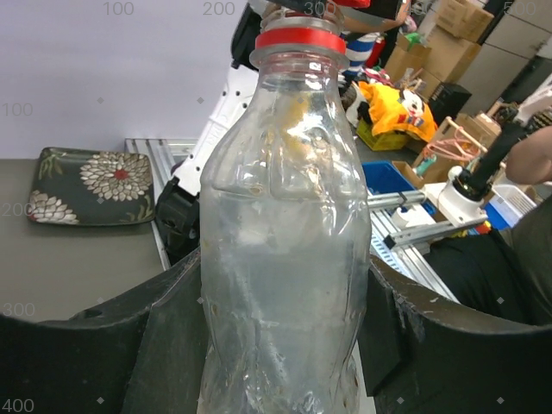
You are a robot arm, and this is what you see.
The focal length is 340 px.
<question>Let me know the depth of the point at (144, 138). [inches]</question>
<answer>Roughly 30.5 inches</answer>
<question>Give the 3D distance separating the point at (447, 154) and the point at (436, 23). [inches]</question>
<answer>Roughly 71.7 inches</answer>
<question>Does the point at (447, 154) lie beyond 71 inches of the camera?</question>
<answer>Yes</answer>
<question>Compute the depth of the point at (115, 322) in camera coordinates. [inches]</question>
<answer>Roughly 2.6 inches</answer>
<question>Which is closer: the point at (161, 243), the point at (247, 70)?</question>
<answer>The point at (247, 70)</answer>
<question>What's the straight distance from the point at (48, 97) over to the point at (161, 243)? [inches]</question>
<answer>Roughly 13.4 inches</answer>
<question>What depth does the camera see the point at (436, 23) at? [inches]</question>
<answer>Roughly 133.4 inches</answer>
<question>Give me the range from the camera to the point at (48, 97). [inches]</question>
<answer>Roughly 24.1 inches</answer>
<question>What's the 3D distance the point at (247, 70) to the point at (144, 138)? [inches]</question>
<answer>Roughly 16.6 inches</answer>
